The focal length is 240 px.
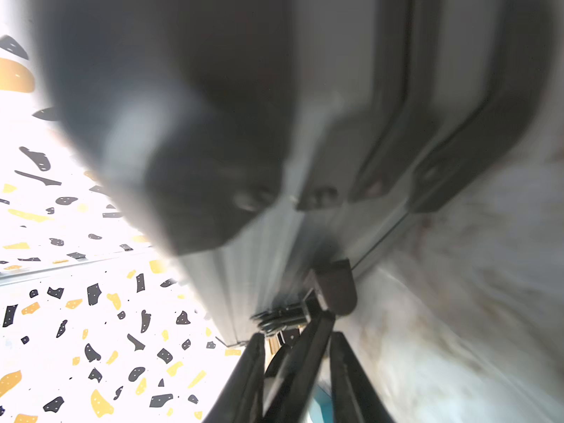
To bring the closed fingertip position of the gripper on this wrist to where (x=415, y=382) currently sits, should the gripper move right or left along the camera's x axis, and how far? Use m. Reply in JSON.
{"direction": "right", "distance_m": 0.059}

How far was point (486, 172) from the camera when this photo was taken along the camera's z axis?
0.068 meters

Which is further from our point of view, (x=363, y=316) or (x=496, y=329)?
(x=363, y=316)

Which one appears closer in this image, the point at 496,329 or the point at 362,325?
the point at 496,329

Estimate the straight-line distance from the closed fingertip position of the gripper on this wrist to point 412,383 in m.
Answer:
0.070

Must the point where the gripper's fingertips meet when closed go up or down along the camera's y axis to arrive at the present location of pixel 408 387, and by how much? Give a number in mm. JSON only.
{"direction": "down", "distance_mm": 35}

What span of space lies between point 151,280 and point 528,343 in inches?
35.62

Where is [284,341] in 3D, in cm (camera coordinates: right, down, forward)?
(0.3, 9.4, 18.6)

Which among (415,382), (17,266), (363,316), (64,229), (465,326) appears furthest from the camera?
(17,266)

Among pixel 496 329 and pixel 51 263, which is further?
pixel 51 263

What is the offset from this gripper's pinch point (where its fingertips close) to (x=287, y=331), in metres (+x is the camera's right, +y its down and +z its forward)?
(-0.002, 0.036, 0.088)

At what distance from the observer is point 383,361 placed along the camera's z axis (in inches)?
5.45

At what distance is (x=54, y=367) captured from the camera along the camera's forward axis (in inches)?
27.22

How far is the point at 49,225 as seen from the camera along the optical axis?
0.600 metres

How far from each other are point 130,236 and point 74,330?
293mm

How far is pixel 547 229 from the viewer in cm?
5.6

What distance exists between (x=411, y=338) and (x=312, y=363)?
0.067 meters

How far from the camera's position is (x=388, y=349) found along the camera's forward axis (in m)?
0.132

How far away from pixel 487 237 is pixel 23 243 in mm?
911

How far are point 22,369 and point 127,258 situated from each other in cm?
33.9

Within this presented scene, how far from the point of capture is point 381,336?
136 millimetres

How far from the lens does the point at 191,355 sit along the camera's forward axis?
2.427 feet

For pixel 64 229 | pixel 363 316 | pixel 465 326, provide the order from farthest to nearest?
pixel 64 229, pixel 363 316, pixel 465 326

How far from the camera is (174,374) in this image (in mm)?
717

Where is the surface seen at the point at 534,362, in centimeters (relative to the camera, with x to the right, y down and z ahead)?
(7.2, 4.0, 6.3)

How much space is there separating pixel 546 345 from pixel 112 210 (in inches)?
28.71

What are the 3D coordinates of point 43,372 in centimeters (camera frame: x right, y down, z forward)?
(-63.9, 40.3, 68.5)
